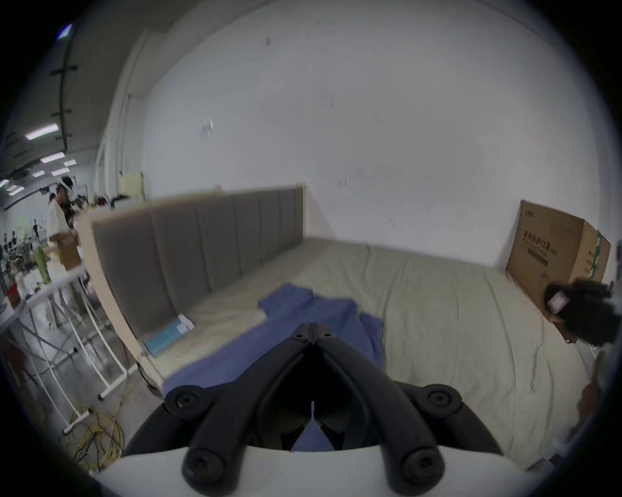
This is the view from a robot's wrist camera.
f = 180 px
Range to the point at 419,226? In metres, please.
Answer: 1.016 m.
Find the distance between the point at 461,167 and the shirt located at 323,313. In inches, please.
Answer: 44.5 in.
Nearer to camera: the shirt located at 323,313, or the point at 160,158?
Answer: The shirt located at 323,313.
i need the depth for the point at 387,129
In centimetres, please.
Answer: 90.1 cm.
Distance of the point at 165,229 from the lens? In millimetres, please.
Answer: 410 mm.
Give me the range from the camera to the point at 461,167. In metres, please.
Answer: 0.787 m.
